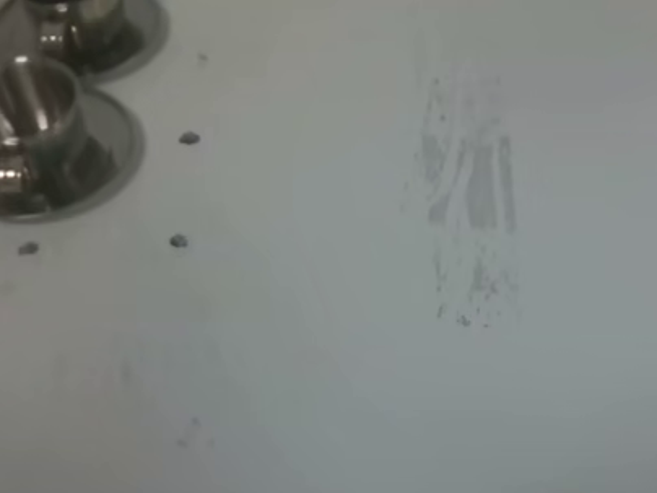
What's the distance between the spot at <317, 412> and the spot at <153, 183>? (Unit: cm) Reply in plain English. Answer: The 3D distance between the spot at <317, 412> and the spot at <153, 183> comes to 15.3 centimetres.
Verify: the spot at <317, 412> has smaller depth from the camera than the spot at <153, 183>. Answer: Yes.
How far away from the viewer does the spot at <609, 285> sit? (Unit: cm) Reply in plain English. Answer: The spot at <609, 285> sits 41.8 centimetres from the camera.
